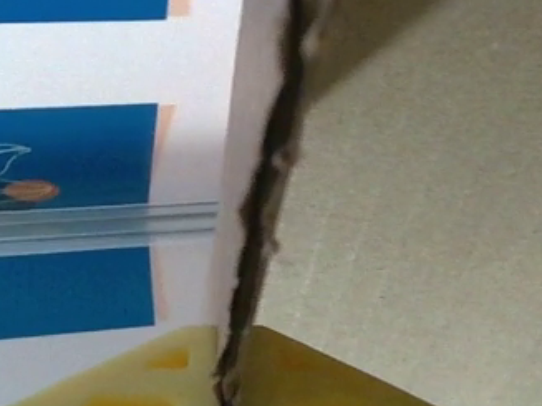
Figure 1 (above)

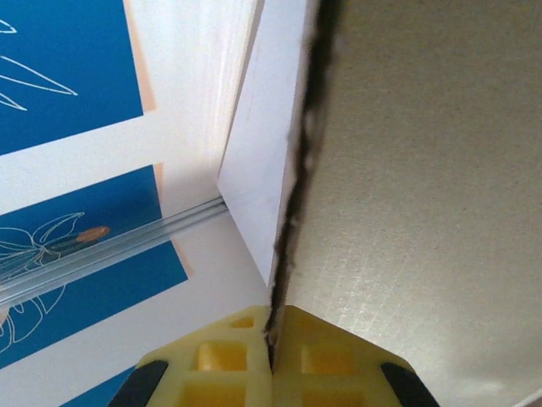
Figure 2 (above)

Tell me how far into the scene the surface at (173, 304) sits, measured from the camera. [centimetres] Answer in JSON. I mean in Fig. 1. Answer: {"value_cm": 80.1}
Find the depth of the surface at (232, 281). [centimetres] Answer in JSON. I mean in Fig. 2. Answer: {"value_cm": 75.8}
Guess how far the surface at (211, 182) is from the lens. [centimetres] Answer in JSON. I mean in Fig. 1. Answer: {"value_cm": 77.1}
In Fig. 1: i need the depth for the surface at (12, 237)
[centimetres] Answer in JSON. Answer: {"value_cm": 77.6}
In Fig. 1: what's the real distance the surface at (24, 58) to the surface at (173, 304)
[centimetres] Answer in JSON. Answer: {"value_cm": 40.2}
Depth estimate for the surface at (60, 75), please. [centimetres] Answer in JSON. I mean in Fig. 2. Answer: {"value_cm": 29.8}
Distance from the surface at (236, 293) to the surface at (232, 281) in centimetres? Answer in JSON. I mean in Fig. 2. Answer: {"value_cm": 2.9}
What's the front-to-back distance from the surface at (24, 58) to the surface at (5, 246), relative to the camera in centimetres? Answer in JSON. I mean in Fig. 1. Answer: {"value_cm": 29.6}
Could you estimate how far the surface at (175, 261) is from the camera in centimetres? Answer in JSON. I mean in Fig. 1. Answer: {"value_cm": 82.0}
